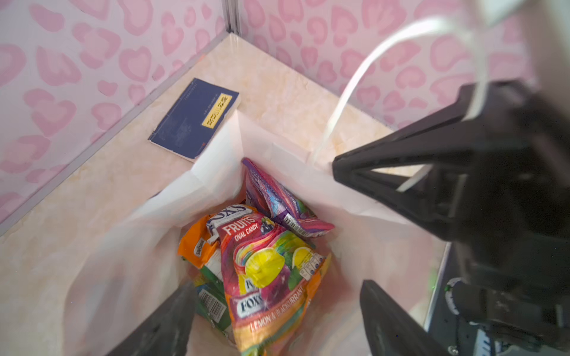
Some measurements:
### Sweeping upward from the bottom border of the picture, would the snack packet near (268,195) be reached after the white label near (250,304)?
yes

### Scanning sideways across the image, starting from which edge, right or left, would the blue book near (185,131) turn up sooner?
left

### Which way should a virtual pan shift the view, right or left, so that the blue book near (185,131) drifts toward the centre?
left

